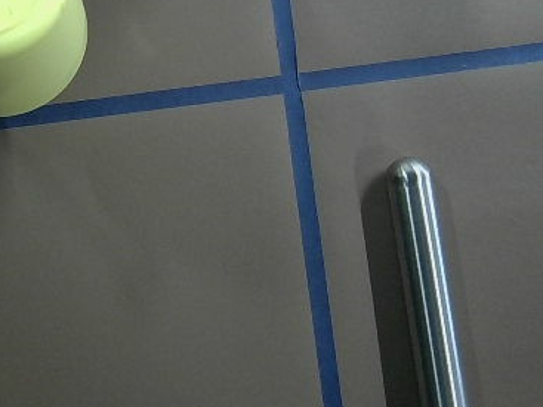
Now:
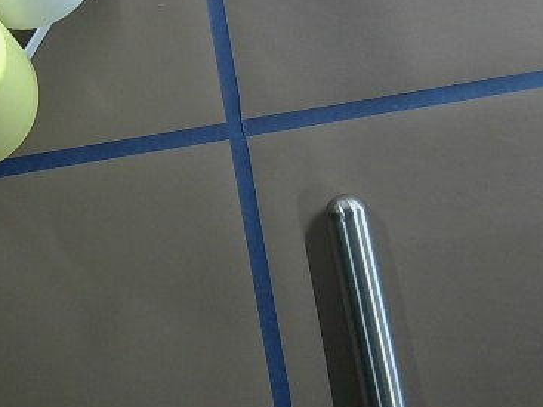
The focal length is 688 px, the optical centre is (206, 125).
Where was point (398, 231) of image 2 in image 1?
[462, 200]
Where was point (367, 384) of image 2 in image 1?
[424, 360]
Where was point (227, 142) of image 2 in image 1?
[280, 97]
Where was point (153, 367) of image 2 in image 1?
[192, 335]
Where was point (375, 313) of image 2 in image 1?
[435, 285]
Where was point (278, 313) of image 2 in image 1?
[329, 282]
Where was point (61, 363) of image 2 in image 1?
[94, 327]
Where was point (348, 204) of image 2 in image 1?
[412, 169]
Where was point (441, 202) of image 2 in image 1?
[509, 170]
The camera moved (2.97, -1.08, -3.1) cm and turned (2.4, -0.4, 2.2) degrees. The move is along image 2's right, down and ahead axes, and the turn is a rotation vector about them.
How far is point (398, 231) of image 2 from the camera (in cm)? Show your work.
In image 1: (462, 200)
Lens distortion: small
Corrected for the turn = (462, 200) rotated by (-2.4, 0.4, -2.2) degrees = (472, 219)
Parallax in x = 472 − 398 = 74 px
Pixels from centre = 472 − 206 = 266 px
Depth = (focal length × move right − pixels from centre × move ahead) ÷ parallax = (688 × 2.97 − 266 × (-3.1)) ÷ 74 = (2043.36 − (-824.6)) ÷ 74 = 2867.96 ÷ 74 = 38.8 cm
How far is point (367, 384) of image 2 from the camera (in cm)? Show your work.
In image 1: (424, 360)
Lens distortion: small
Corrected for the turn = (424, 360) rotated by (-2.4, 0.4, -2.2) degrees = (442, 384)
Parallax in x = 442 − 367 = 75 px
Pixels from centre = 442 − 206 = 236 px
Depth = (focal length × move right − pixels from centre × move ahead) ÷ parallax = (688 × 2.97 − 236 × (-3.1)) ÷ 75 = (2043.36 − (-731.6)) ÷ 75 = 2774.96 ÷ 75 = 37.0 cm
